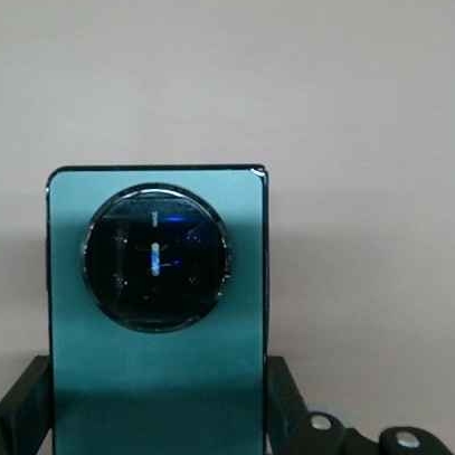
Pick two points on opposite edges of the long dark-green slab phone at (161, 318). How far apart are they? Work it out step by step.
Actual size ≈ 6.9 cm
Opposite edges: (49, 318), (266, 318)
Size in pixels = 266 - 49 = 217 px
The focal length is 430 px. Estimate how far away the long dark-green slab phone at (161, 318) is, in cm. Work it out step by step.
Distance = focal length * actual size / size in pixels = 430 * 6.9 / 217 = 13.7 cm
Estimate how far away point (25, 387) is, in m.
0.131
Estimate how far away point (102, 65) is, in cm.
19.5
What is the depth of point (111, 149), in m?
0.197
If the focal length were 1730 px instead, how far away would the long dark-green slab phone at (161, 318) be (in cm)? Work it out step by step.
Distance = focal length * actual size / size in pixels = 1730 * 6.9 / 217 = 55.0 cm
